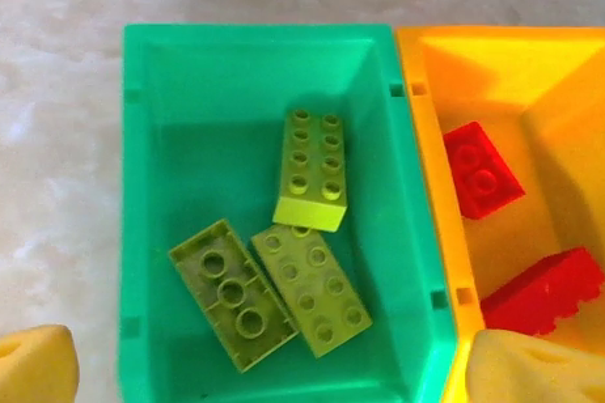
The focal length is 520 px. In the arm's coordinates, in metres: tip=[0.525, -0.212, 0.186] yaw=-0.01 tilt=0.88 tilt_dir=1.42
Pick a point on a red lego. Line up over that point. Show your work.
Red lego: pixel (487, 185)
Going straight down, the gripper lands at: (214, 379)
Error right in the picture ≈ 0.139 m
Error up in the picture ≈ 0.096 m
Picture right, in the arm's axes = (cos(yaw), sin(yaw)) = (cos(-0.01), sin(-0.01)) = (1.000, -0.010)
Picture up, in the arm's axes = (-sin(yaw), cos(yaw)) = (0.010, 1.000)
Move = error right * picture right + error up * picture up = 0.139 * (1.000, -0.010) + 0.096 * (0.010, 1.000) = (0.140, 0.095) m
New position = tip + move = (0.525, -0.212) + (0.140, 0.095) = (0.665, -0.117) m
Distance to move = sqrt(0.140^2 + 0.095^2) = 0.169 m
Lined up already (within 0.02 m)? 0.169 >= 0.02, so no
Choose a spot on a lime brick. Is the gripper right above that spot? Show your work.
Lime brick: pixel (321, 298)
Going straight down, the gripper lands at: (214, 379)
Error right in the picture ≈ 0.048 m
Error up in the picture ≈ 0.035 m
Picture right, in the arm's axes = (cos(yaw), sin(yaw)) = (cos(-0.01), sin(-0.01)) = (1.000, -0.010)
Picture up, in the arm's axes = (-sin(yaw), cos(yaw)) = (0.010, 1.000)
Move = error right * picture right + error up * picture up = 0.048 * (1.000, -0.010) + 0.035 * (0.010, 1.000) = (0.048, 0.035) m
New position = tip + move = (0.525, -0.212) + (0.048, 0.035) = (0.573, -0.177) m
Distance to move = sqrt(0.048^2 + 0.035^2) = 0.059 m
Lined up (within 0.02 m)? 0.059 >= 0.02, so no
